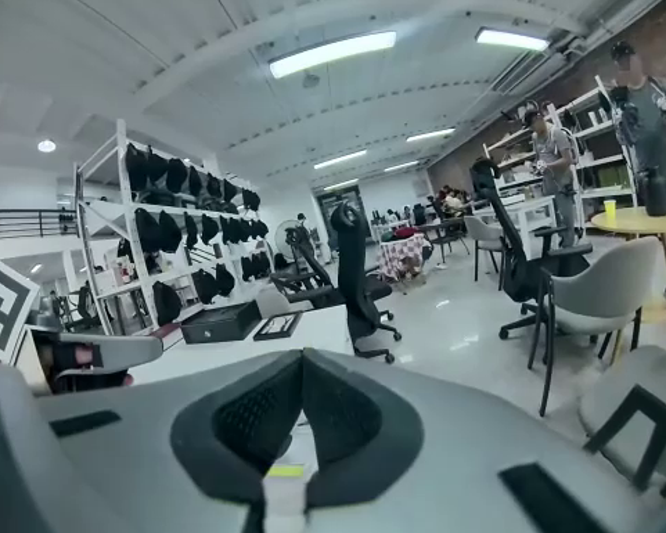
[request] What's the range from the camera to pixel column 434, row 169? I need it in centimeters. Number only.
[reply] 466.4
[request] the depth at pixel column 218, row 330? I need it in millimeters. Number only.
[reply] 550
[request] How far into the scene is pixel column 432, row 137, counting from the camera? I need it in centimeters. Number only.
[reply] 416.1
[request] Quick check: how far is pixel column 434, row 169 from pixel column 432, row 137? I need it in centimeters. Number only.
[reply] 77.7
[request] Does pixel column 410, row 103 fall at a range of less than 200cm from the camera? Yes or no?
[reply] no
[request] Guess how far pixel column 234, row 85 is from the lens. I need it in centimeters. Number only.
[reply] 163.4
